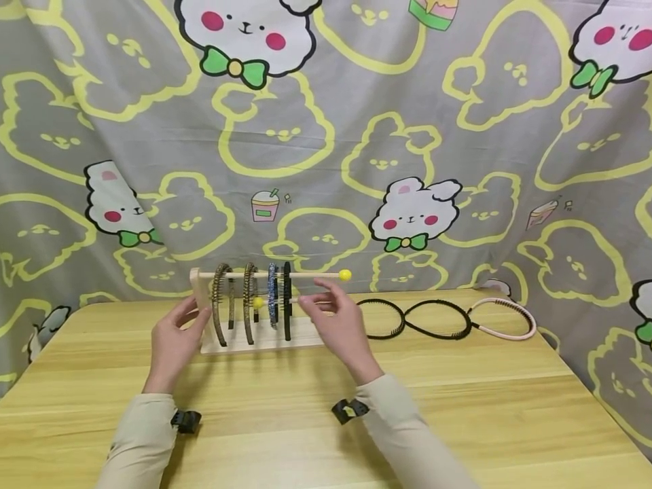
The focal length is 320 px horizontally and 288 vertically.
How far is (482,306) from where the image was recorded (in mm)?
725

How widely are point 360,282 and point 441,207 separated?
267 millimetres

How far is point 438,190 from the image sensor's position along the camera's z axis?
658 mm

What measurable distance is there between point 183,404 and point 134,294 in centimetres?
32.0

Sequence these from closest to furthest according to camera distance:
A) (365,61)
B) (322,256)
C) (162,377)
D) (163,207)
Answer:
(162,377) → (365,61) → (163,207) → (322,256)

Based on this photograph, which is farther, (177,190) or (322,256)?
(322,256)

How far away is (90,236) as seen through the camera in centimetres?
62.0

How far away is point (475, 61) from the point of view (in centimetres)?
53.9

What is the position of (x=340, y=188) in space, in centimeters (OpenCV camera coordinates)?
(2.9, -12.5, 63.4)

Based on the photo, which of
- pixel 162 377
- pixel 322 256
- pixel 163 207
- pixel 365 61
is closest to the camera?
pixel 162 377

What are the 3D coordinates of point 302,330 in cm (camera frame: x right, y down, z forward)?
(-4.6, 19.2, 63.5)

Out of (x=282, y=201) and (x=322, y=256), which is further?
(x=322, y=256)

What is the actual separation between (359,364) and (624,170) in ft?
1.77

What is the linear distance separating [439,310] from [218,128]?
0.61 m

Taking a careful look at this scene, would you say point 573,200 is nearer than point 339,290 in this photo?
No

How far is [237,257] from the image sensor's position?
0.69m

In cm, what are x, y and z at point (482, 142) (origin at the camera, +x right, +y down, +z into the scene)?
(30.7, -22.3, 61.2)

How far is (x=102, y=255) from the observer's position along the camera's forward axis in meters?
0.65

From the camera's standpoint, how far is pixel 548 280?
2.117ft

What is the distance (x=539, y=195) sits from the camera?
57.6cm

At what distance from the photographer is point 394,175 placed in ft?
2.10

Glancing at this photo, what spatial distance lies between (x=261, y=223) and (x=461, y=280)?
19.91 inches

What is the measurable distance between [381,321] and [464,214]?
12.64 inches
